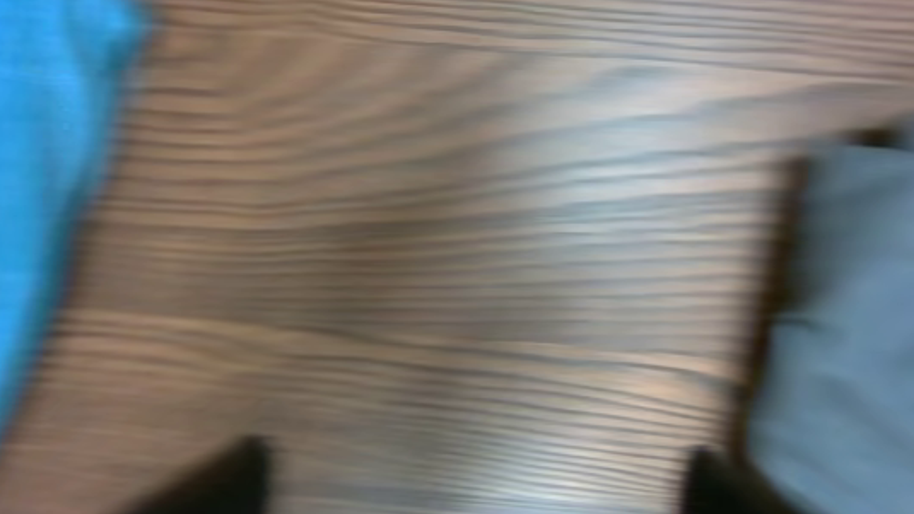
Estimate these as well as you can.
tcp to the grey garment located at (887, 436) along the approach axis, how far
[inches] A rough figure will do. 3
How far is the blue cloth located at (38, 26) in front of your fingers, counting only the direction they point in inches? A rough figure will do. 6
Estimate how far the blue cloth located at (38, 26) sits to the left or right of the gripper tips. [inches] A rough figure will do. left 6
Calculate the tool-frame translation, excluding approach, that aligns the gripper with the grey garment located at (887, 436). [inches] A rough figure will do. right 6, then down 3
